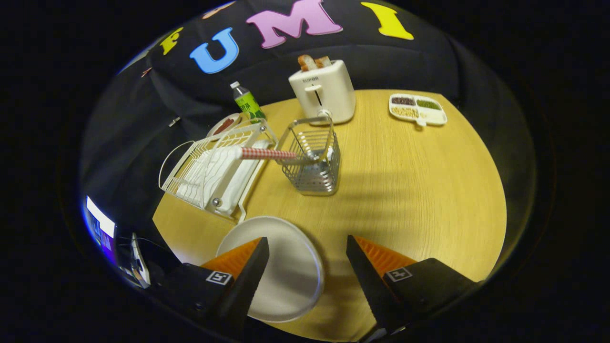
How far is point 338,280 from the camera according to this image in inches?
6.17

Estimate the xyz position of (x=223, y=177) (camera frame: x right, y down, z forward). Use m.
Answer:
(-0.148, -0.001, 0.242)

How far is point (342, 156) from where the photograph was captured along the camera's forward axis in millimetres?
292

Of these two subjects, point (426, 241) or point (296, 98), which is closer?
point (426, 241)

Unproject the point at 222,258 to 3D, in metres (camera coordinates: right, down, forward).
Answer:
(-0.067, 0.071, 0.091)

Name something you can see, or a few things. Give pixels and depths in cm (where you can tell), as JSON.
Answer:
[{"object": "green-labelled bottle", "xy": [248, 103], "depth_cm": 42.3}, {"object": "red-and-white checked handle", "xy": [267, 154], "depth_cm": 17.7}, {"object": "wooden table", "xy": [419, 190], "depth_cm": 19.6}, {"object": "small dish", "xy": [224, 124], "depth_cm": 63.2}, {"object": "white dish rack", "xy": [209, 174], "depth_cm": 40.9}, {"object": "wire mesh basket", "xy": [315, 167]}]

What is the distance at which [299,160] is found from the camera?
0.659ft

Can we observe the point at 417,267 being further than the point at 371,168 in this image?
No

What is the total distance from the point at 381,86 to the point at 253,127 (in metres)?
0.55

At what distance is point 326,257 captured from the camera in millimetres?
185

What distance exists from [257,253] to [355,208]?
15.7cm

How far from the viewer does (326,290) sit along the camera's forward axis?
0.494ft

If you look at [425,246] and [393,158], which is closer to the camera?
[425,246]

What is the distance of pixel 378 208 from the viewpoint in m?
0.20

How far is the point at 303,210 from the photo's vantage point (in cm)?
24.5

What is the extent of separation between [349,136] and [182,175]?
0.68 meters

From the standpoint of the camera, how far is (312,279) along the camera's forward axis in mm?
161

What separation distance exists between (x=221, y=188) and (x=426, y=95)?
0.67 metres
